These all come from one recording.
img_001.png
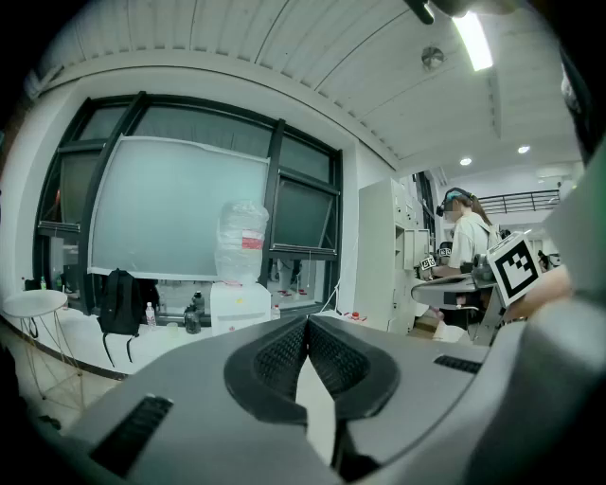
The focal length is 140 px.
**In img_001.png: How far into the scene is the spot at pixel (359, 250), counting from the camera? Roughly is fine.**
5 feet, roughly.

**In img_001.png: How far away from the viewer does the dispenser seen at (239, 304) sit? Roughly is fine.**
It's roughly 2 feet from the lens.

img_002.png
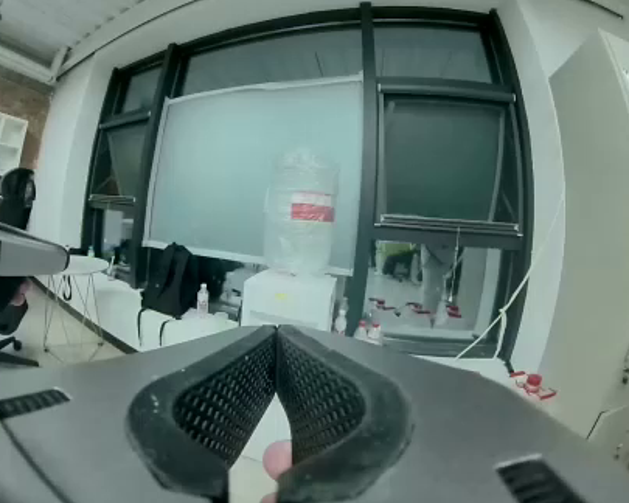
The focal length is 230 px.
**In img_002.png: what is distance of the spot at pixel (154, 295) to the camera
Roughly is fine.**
Estimated at 5 feet.

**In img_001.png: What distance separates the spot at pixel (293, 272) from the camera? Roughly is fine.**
6 feet.

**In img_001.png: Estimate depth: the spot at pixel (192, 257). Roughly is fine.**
Maybe 3 feet.

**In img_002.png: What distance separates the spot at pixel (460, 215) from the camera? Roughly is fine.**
4 feet.

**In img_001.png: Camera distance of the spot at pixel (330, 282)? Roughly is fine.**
About 6 feet.

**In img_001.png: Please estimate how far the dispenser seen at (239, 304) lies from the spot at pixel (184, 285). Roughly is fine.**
Around 3 feet, point to point.

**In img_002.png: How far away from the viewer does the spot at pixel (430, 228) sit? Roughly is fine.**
4 feet.

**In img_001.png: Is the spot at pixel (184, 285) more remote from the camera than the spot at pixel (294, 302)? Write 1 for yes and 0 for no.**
0

